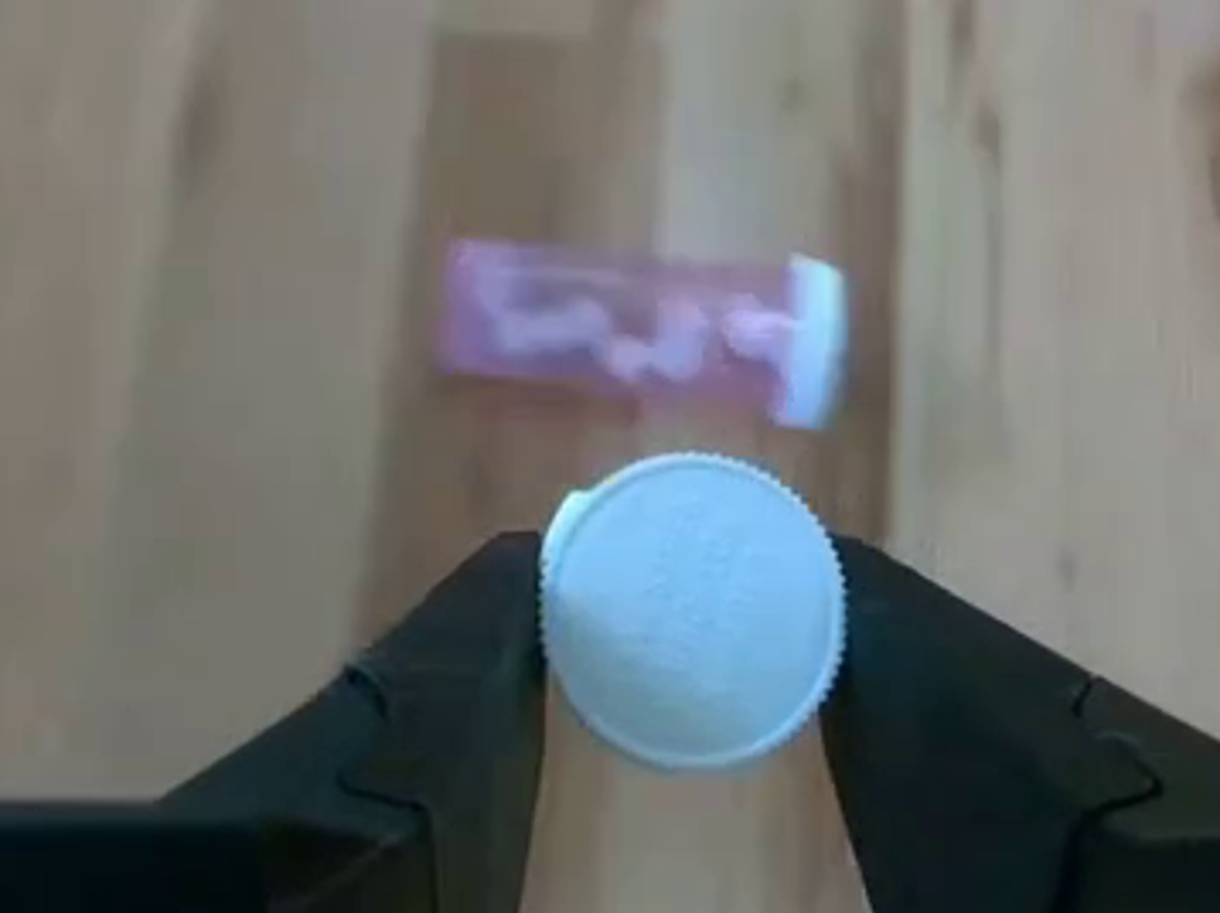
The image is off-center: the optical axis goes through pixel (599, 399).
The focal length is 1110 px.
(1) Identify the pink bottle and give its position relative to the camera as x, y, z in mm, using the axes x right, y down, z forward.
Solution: [12, -11, 190]
